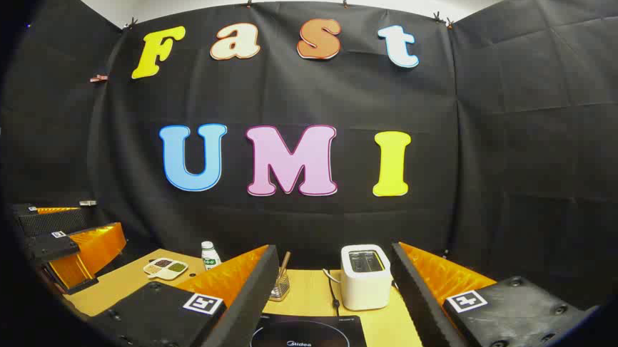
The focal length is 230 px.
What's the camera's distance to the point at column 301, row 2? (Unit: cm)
94.6
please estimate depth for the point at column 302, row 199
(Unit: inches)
37.9
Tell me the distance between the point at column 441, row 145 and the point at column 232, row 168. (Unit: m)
0.969
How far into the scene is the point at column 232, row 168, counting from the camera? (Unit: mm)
962
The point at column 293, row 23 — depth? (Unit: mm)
931
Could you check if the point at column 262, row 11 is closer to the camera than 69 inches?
yes
